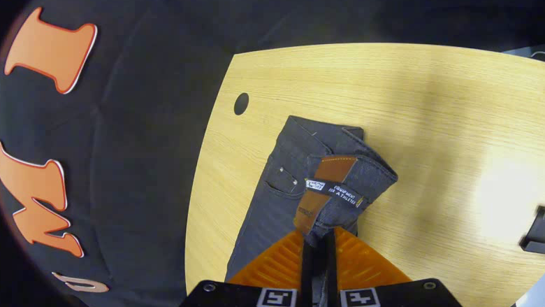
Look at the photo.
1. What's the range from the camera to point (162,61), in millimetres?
438
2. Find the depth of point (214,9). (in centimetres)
44.5
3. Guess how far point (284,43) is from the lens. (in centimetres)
63.9
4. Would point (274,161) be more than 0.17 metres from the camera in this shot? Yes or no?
yes
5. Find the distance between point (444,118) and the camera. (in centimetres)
20.4
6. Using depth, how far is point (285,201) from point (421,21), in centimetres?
83.8
